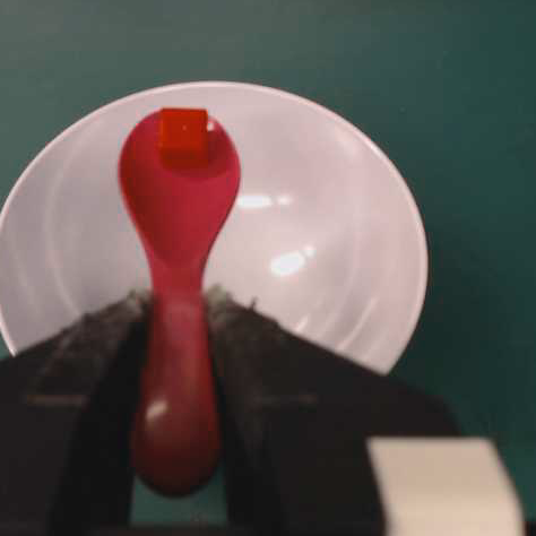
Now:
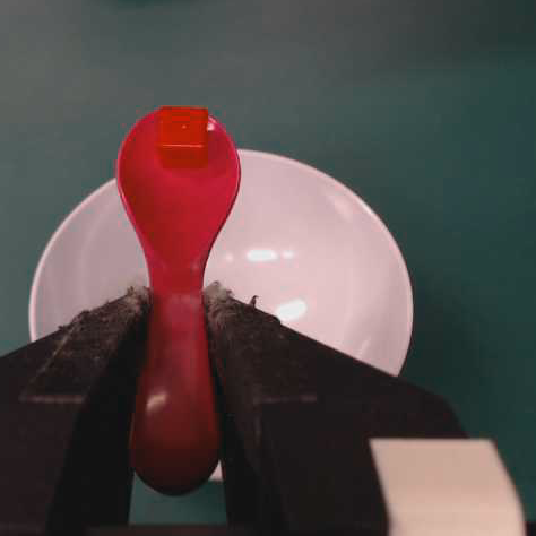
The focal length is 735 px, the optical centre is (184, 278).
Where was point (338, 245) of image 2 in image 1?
[342, 190]
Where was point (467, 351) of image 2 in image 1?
[485, 307]
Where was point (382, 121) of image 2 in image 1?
[389, 50]
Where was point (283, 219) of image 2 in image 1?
[278, 161]
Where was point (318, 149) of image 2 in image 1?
[317, 82]
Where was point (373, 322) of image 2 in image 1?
[383, 278]
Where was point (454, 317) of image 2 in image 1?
[470, 269]
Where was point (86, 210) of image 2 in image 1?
[52, 154]
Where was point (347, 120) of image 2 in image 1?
[350, 49]
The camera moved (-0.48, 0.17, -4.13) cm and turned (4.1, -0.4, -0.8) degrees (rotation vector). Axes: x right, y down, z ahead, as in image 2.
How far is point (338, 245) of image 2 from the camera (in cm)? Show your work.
Match in image 1: (342, 190)
Lens distortion: small
With the camera's turn undone = (342, 190) rotated by (-4.1, 0.4, 0.8) degrees = (347, 245)
Shift in x = 347 - 338 = 9 px, too small to triangulate
Depth ≈ 34.1 cm
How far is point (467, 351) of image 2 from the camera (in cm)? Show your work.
Match in image 1: (485, 307)
Lens distortion: small
With the camera's turn undone = (485, 307) rotated by (-4.1, 0.4, 0.8) degrees = (492, 364)
Shift in x = 492 - 467 = 25 px
Pixels from centre = 492 - 184 = 308 px
Depth = (focal length · move right - pixels from centre · move ahead) / shift = (735 · (-0.48) - 308 · (-4.13)) / 25 = (-352.8 - (-1272.04)) / 25 = 919.24 / 25 = 36.8 cm
